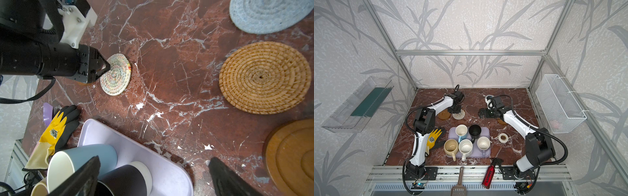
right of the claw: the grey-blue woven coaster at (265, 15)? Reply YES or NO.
YES

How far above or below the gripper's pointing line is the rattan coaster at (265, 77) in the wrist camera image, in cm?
3.9 up

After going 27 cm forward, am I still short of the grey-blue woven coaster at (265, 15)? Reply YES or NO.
NO

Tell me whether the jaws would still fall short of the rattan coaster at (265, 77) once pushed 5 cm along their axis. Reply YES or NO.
YES

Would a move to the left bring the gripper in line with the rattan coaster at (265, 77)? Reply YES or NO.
NO

